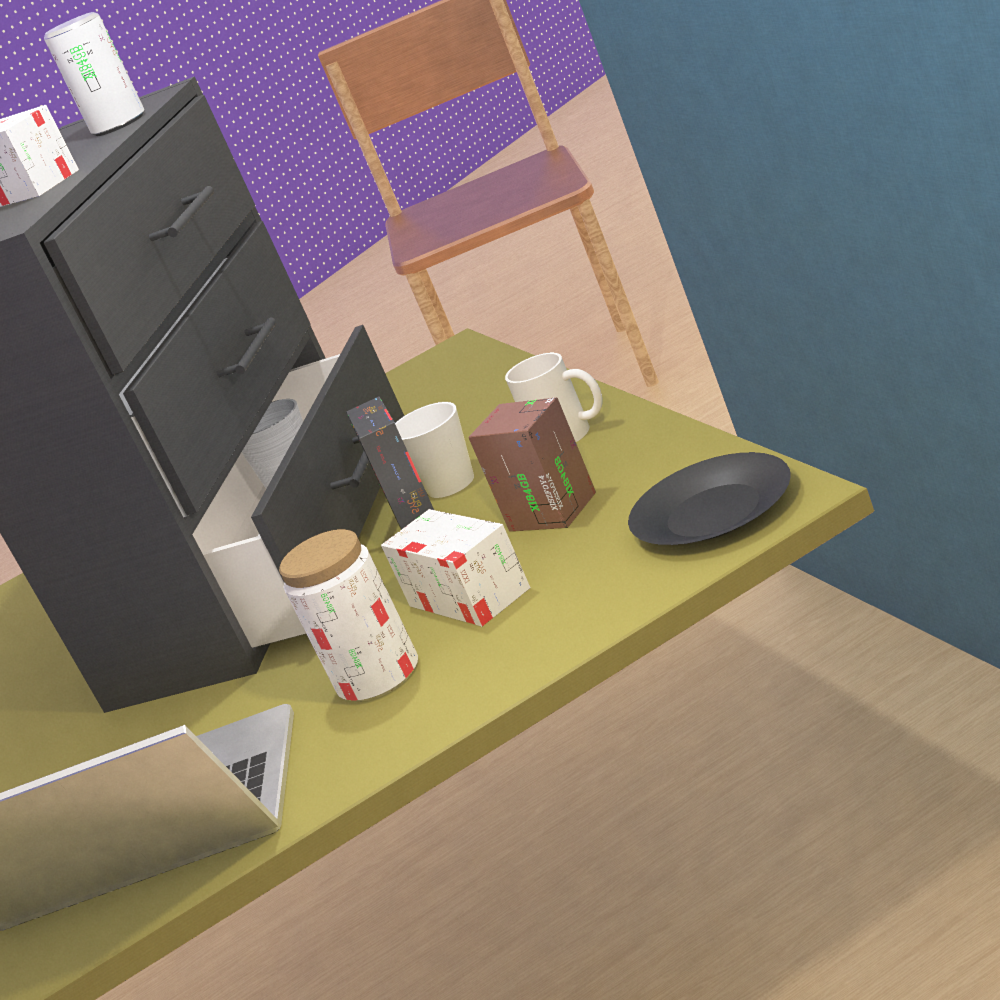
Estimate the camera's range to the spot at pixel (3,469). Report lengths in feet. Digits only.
5.8

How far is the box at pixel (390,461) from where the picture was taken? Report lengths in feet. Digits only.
6.0

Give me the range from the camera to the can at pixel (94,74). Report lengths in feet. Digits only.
6.3

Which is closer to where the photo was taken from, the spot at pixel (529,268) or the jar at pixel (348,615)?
jar at pixel (348,615)

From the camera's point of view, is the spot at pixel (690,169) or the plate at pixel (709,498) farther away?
spot at pixel (690,169)

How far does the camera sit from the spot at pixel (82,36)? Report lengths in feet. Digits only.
6.3

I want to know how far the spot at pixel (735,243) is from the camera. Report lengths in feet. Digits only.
8.1

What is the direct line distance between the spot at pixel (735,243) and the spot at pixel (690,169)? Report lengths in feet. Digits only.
0.4

